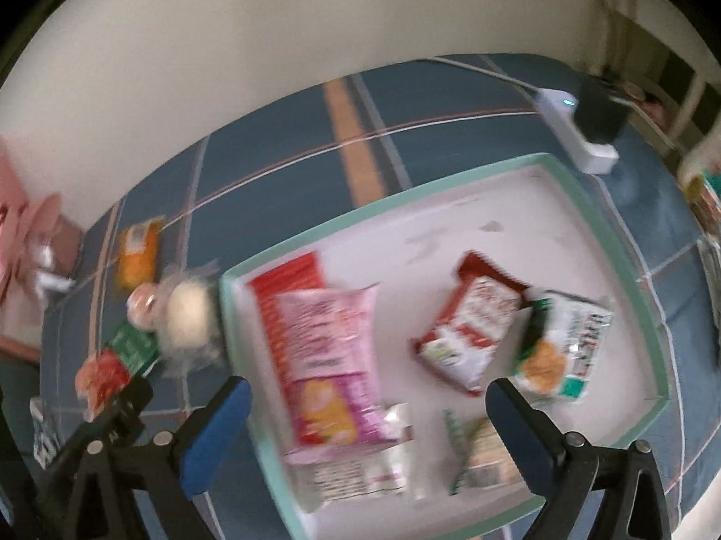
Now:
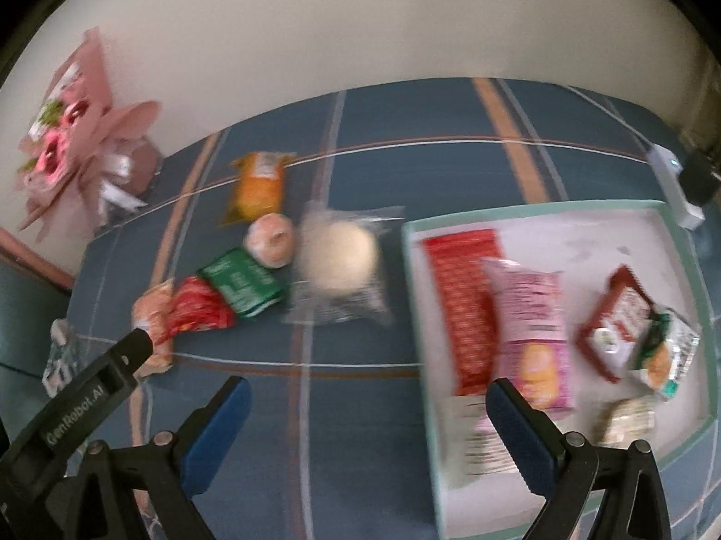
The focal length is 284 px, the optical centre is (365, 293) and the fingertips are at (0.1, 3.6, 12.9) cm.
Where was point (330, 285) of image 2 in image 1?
[177, 343]
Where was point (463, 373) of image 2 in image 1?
[289, 409]
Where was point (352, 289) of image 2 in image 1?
[195, 343]
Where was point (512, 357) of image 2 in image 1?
[294, 398]
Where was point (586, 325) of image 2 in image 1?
[419, 339]
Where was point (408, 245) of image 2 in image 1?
[226, 295]
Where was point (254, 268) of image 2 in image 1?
[138, 335]
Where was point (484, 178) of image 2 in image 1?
[319, 193]
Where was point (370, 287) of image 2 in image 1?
[209, 338]
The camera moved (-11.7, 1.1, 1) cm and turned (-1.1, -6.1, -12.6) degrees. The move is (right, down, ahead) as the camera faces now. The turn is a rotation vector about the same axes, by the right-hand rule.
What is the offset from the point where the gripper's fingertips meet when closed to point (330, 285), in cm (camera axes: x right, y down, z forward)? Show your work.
Match in image 1: (177, 343)
Lens distortion: too large to triangulate
Depth by eye ≈ 20.6 cm
Right of the camera = (x − centre x) × depth ÷ focal length = (330 − 365) × 20.6 ÷ 284 = -2.5 cm
Down from the camera = (y − centre y) × depth ÷ focal length = (285 − 293) × 20.6 ÷ 284 = -0.6 cm
From the fingertips = (right, down, depth) − fingertips = (-2.5, -0.6, 20.6) − (0.1, 3.6, 12.9) = (-2.6, -4.2, 7.7) cm
If I closed now, would that point be between the fingertips? no
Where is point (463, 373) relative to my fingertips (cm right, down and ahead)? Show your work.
Match in image 1: (289, 409)
Lens distortion: too large to triangulate
Depth by eye ≈ 18.2 cm
Right of the camera ≈ 6.8 cm
Down from the camera ≈ 5.5 cm
From the fingertips = (right, down, depth) − fingertips = (6.8, 5.5, 18.2) − (0.1, 3.6, 12.9) = (6.7, 1.9, 5.3) cm
If I closed now, would that point be between the fingertips? no
